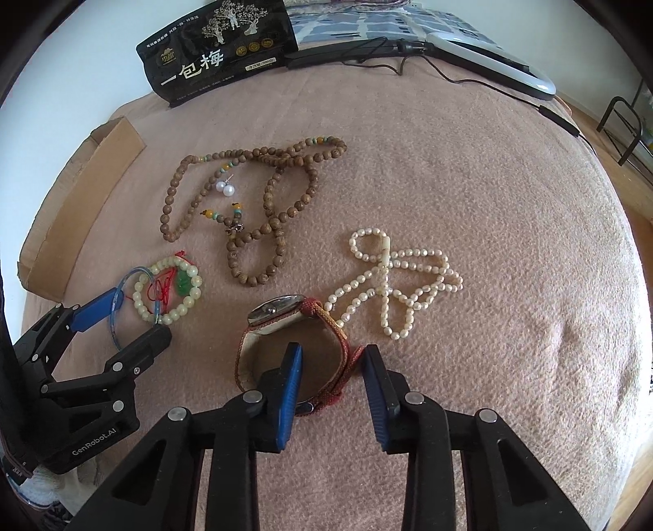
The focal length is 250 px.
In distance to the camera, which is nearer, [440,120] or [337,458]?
[337,458]

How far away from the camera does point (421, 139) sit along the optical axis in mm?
171

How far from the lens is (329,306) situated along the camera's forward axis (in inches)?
5.27

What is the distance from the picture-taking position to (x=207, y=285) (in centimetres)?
15.0

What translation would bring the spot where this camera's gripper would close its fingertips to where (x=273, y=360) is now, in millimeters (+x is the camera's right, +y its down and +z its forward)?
(-31, 4, -1)

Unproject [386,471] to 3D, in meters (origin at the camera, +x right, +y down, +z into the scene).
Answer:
(0.030, 0.098, 0.102)

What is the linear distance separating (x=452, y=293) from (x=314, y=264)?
81mm

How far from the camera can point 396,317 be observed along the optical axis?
0.129 m

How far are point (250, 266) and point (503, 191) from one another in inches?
7.41

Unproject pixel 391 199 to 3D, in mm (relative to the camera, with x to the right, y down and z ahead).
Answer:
(41, -55, 153)

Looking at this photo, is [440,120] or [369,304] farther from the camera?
[440,120]

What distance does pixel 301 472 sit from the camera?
0.107 metres

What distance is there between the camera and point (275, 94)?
8.97 inches

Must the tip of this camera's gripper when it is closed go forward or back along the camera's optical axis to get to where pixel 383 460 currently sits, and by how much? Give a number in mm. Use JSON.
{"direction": "back", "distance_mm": 25}

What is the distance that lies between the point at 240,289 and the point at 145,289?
0.090 meters

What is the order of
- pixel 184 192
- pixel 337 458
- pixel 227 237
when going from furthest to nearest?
pixel 184 192
pixel 227 237
pixel 337 458

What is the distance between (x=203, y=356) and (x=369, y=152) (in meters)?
0.182

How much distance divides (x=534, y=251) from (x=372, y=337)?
0.127 meters

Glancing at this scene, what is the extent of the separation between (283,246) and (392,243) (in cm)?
6.5

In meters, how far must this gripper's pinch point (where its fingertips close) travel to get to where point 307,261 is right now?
0.054

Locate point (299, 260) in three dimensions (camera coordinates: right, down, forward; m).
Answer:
(-0.017, -0.014, 0.147)

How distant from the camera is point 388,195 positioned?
15.4cm

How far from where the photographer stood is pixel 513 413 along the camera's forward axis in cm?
10.0

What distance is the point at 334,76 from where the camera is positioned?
0.230 metres

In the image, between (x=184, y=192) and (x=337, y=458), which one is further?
(x=184, y=192)

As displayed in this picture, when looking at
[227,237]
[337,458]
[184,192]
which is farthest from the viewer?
[184,192]

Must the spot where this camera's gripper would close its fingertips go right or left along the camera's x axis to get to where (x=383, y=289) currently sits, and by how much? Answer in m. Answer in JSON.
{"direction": "right", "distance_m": 0.028}
